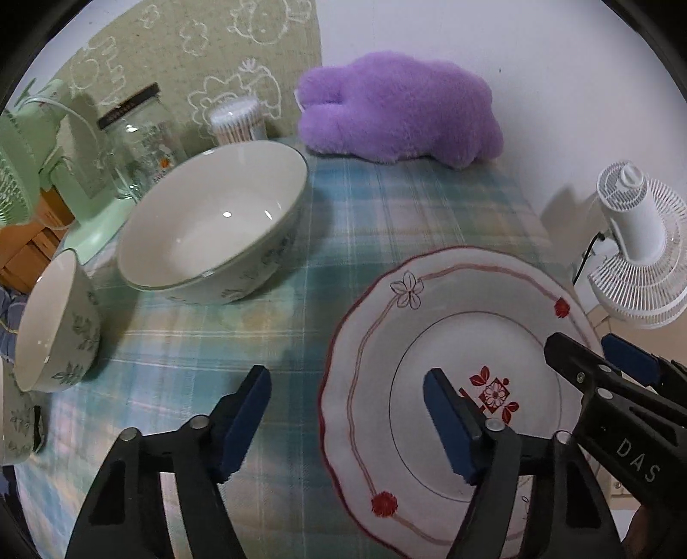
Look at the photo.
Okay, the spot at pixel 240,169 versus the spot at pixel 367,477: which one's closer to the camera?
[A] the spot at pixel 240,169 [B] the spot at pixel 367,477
B
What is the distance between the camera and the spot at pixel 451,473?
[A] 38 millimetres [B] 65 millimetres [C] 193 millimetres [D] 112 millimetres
D
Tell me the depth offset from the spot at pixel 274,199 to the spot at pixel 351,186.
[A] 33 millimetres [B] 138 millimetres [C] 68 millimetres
C
